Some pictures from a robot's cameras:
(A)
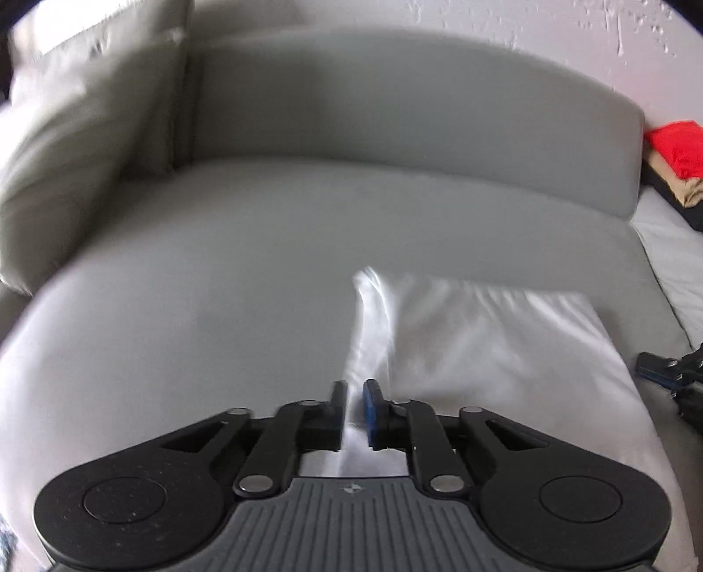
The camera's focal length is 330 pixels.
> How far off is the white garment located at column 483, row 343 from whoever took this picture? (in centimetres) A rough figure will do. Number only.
22
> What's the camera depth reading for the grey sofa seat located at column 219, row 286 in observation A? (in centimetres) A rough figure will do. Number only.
27
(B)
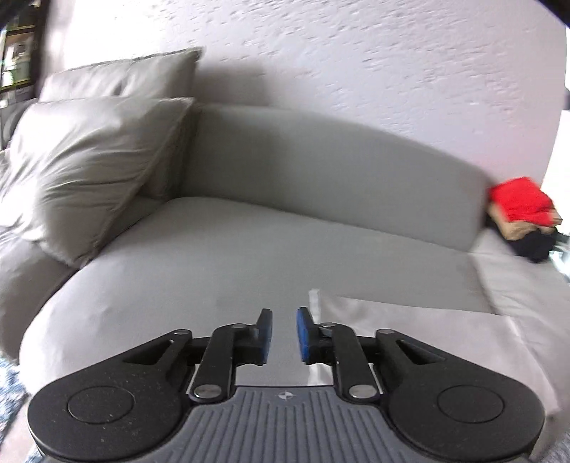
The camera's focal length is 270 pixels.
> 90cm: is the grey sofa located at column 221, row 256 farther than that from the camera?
No.
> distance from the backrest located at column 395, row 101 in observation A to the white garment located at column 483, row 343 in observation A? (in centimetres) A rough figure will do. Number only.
42
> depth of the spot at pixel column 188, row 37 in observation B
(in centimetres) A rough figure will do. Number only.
64
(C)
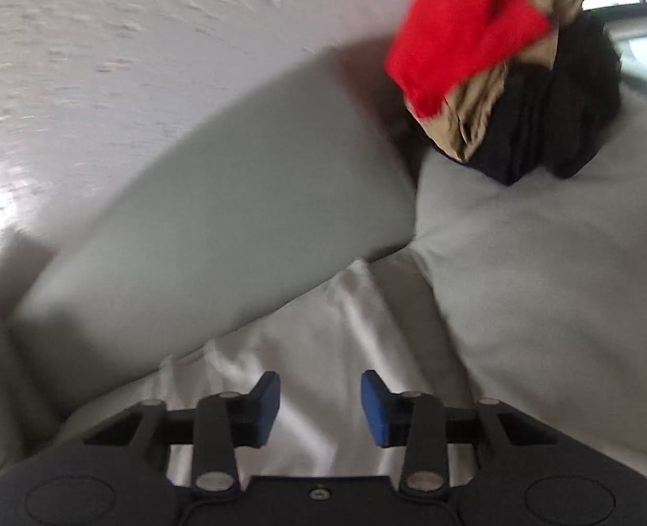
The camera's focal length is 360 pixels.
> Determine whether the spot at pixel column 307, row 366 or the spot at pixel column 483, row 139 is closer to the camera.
spot at pixel column 483, row 139
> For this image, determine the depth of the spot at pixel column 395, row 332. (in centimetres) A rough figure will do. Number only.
32
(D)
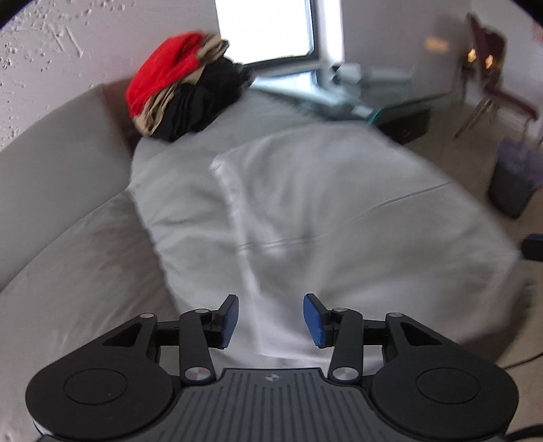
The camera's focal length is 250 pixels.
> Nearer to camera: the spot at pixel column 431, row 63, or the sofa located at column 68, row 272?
sofa located at column 68, row 272
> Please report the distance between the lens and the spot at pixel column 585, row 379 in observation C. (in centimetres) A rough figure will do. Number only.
15
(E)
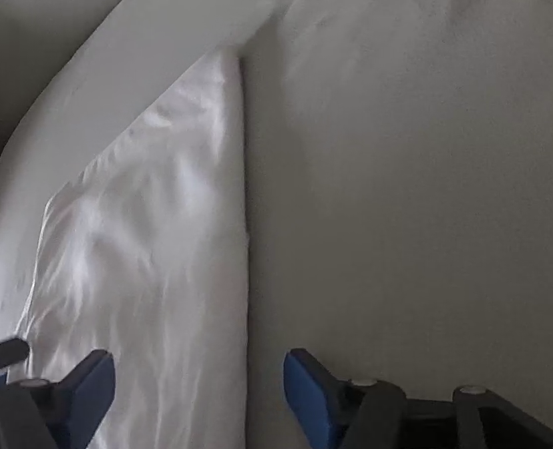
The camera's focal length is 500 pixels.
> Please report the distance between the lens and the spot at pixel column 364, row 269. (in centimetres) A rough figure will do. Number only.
16
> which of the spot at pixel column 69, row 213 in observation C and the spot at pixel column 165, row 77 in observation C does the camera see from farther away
spot at pixel column 69, row 213 in observation C
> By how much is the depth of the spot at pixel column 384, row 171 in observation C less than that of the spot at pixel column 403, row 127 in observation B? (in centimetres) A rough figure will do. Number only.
27
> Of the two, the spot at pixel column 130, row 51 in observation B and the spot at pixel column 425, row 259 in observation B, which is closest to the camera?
spot at pixel column 425, row 259 in observation B
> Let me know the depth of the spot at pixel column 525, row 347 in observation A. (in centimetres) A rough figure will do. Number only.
22
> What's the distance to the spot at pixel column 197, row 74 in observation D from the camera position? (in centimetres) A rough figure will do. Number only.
37
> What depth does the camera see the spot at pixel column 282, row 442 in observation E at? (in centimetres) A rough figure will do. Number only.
16
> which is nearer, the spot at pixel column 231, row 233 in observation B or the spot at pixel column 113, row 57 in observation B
spot at pixel column 231, row 233 in observation B
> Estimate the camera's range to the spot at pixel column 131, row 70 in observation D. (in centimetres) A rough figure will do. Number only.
47
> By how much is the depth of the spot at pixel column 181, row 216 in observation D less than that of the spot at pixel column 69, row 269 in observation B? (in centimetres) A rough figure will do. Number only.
7
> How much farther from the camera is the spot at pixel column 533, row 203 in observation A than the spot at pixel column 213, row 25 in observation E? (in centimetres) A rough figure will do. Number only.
12
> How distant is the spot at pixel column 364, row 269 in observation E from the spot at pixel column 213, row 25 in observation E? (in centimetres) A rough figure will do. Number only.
24
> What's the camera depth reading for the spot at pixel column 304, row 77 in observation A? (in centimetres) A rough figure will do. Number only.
45
